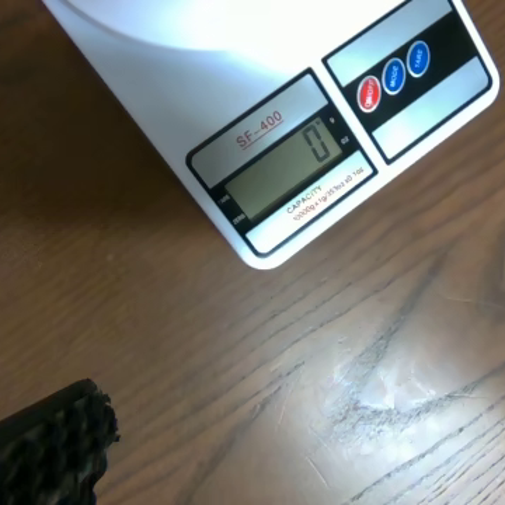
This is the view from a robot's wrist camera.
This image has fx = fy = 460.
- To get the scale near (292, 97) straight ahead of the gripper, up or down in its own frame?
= up
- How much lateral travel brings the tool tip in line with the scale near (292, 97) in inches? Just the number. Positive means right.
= -0.4
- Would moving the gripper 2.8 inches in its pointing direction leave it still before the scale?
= Yes.
